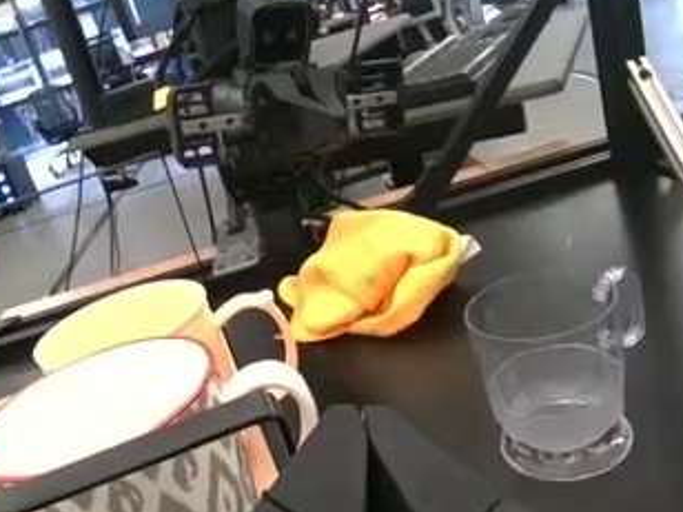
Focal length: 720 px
Operator: I need to know: is the surface at (382, 45) nearer the camera than the surface at (593, 455) is?
Robot: No
Operator: I need to know: is the surface at (440, 346) nearer the camera than the surface at (43, 107) is?
Robot: Yes
Operator: I need to know: is the surface at (635, 18) nearer the camera than the surface at (293, 151) is?
Robot: No
Operator: what is distance of the surface at (488, 198) to the camera
(Unit: inches)
Robot: 29.1 inches
